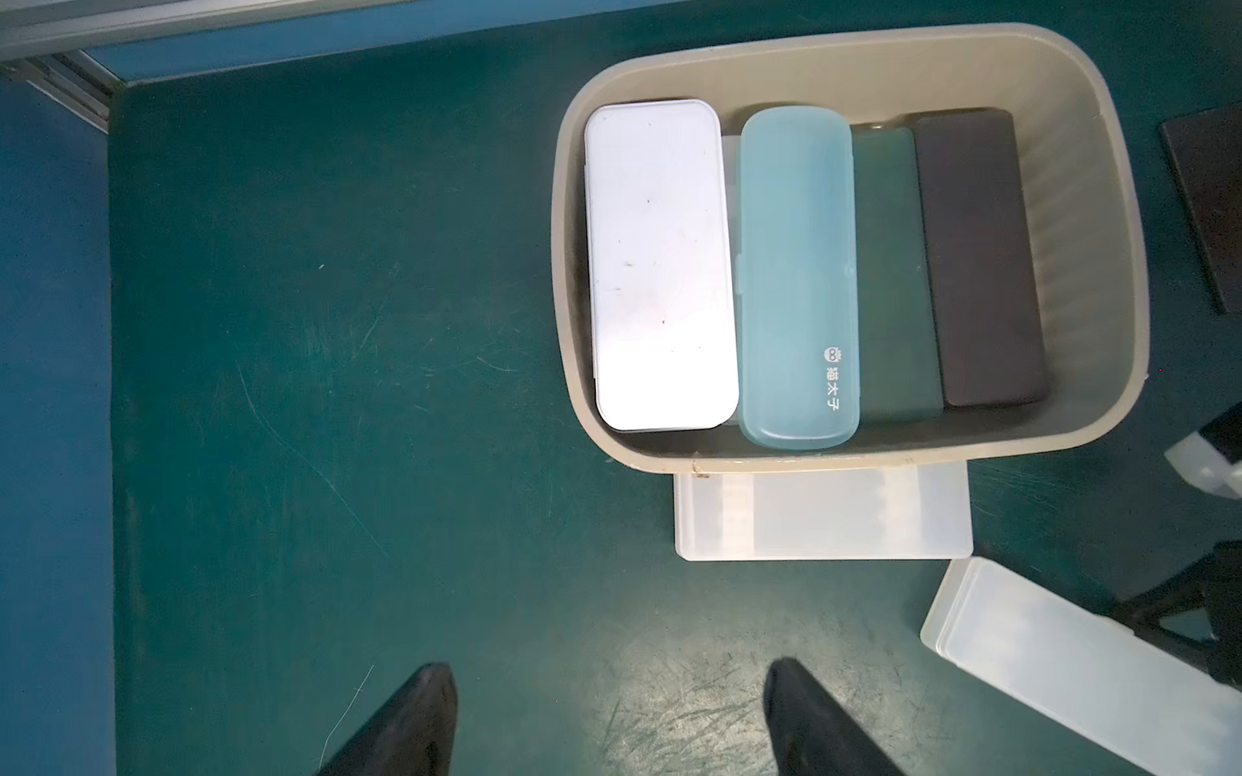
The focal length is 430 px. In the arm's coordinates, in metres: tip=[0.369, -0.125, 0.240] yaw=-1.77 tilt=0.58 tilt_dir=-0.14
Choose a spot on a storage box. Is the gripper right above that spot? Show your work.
Storage box: at (1096, 222)
Spot straight below the gripper: (626, 511)
Error right in the picture ≈ 0.294 m
Error up in the picture ≈ 0.174 m
Picture right, in the arm's axes = (cos(yaw), sin(yaw)) = (cos(-1.77), sin(-1.77)) = (-0.198, -0.980)
Picture up, in the arm's axes = (-sin(yaw), cos(yaw)) = (0.980, -0.198)
Move = error right × picture right + error up × picture up = 0.294 × (-0.198, -0.980) + 0.174 × (0.980, -0.198) = (0.112, -0.323) m
Target = tip + move = (0.369, -0.125) + (0.112, -0.323) = (0.481, -0.448) m
Length of the move = √(0.112² + (-0.323)²) = 0.342 m
Lined up (within 0.02 m)? 0.342 ≥ 0.02, so no
